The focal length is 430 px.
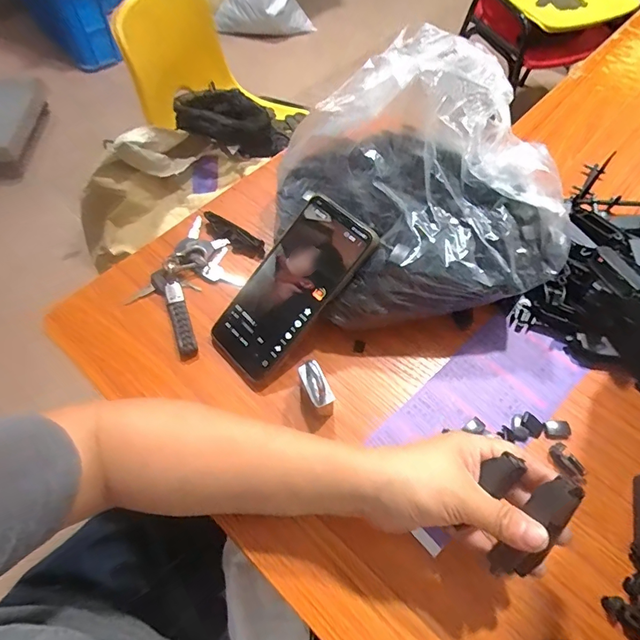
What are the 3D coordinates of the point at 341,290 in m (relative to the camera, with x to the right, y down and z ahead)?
(0.018, -0.025, 0.370)

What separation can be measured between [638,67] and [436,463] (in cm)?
74.3

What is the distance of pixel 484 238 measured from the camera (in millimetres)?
367

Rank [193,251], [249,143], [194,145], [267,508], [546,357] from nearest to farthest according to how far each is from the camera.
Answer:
[267,508] < [546,357] < [193,251] < [194,145] < [249,143]

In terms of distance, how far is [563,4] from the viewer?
1224mm

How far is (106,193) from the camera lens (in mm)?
772

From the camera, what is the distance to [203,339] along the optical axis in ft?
1.34

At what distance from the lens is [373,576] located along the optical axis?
0.31 meters

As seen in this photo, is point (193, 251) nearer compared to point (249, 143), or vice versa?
point (193, 251)

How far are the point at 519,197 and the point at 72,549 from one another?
0.55 m

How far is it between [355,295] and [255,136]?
0.73 metres

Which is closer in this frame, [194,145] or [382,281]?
[382,281]

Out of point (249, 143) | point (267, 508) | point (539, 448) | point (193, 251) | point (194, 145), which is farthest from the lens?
point (249, 143)

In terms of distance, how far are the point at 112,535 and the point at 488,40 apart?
1627 mm

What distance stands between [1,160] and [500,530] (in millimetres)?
1820

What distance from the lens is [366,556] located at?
0.32 m

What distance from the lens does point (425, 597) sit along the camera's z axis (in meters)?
0.30

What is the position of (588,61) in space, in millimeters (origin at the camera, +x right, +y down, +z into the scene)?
(416, -399, 663)

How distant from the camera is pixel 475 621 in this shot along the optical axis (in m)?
0.29

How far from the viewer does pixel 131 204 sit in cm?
81.1

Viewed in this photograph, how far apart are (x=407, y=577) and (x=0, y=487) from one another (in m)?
0.27

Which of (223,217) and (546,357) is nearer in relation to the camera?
(546,357)

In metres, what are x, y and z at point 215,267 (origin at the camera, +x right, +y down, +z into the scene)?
(-0.112, -0.056, 0.459)
